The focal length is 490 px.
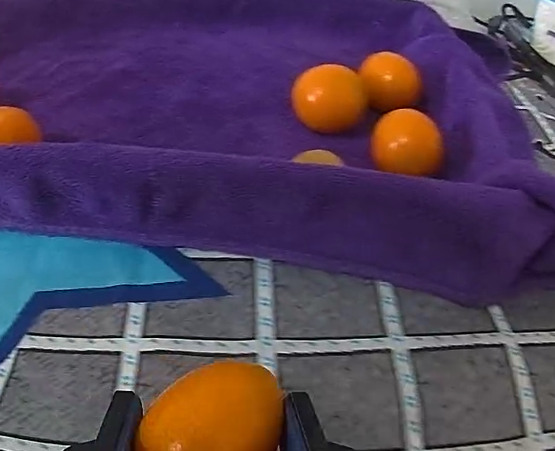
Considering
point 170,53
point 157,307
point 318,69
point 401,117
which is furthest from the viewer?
point 170,53

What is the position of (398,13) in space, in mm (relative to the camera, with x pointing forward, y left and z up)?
(295, -82, 140)

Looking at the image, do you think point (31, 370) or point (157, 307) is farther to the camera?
point (157, 307)

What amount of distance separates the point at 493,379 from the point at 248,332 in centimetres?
8.2

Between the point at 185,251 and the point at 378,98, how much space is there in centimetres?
12.8

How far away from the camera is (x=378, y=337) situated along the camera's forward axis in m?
0.151

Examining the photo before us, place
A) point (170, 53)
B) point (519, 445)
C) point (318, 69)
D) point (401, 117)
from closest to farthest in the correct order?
point (519, 445) → point (401, 117) → point (318, 69) → point (170, 53)

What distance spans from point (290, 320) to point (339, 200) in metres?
0.042

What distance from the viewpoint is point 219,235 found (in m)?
0.168

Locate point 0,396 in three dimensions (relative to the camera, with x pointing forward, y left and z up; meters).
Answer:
(0.123, 0.083, -0.051)

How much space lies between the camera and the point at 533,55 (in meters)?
0.333

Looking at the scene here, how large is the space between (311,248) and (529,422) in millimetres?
94

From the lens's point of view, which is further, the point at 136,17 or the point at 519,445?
the point at 136,17

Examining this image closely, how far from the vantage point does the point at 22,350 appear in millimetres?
137

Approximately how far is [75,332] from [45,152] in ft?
0.207

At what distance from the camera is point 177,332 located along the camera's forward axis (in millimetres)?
148

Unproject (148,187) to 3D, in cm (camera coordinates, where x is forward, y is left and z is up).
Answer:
(15.7, 4.3, 1.3)

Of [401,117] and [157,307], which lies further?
[401,117]

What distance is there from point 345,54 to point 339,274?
17.5 centimetres

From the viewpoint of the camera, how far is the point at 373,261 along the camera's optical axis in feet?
0.544

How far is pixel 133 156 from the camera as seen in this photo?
153 millimetres

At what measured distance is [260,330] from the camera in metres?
0.151

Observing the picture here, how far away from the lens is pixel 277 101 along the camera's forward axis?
24.2 cm
